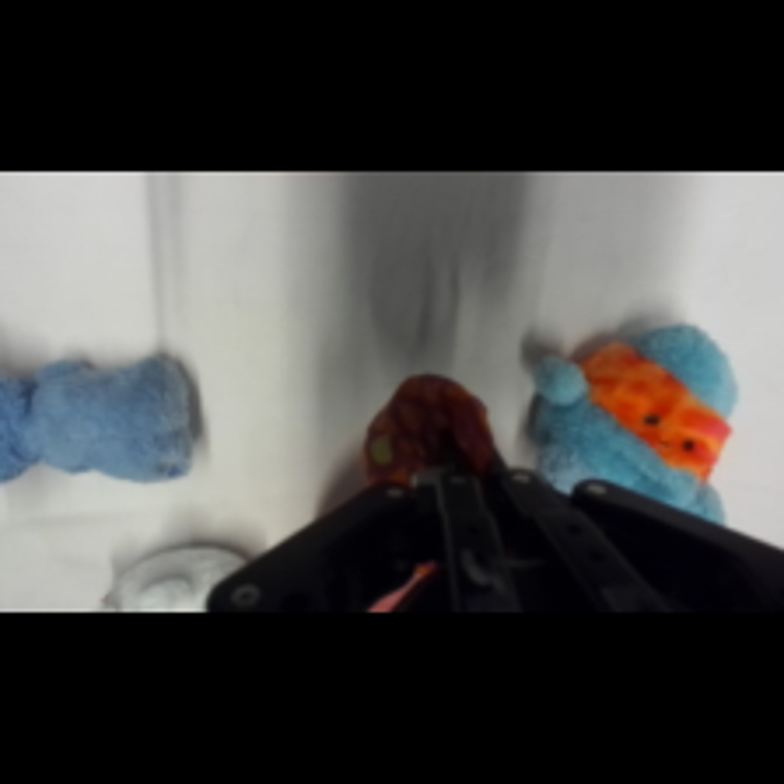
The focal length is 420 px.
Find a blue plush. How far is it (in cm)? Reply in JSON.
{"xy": [127, 421], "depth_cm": 24.3}
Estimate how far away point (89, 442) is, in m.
0.242
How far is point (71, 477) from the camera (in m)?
0.305
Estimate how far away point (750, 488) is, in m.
0.332
